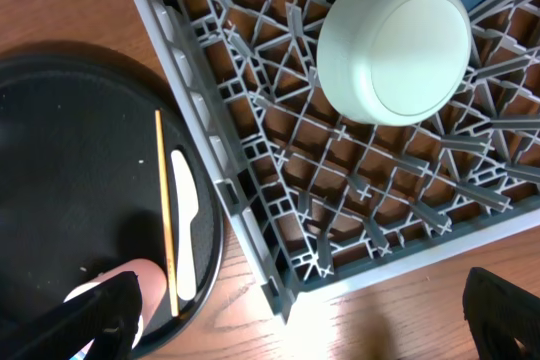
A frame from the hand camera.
1. To put the pale green bowl at [394, 55] at the image centre by turning the camera, should the camera turn right or left?
right
2. Starting at the middle of the photo, does the path to the round tray at [63, 181] head towards or away from the right border?
away from
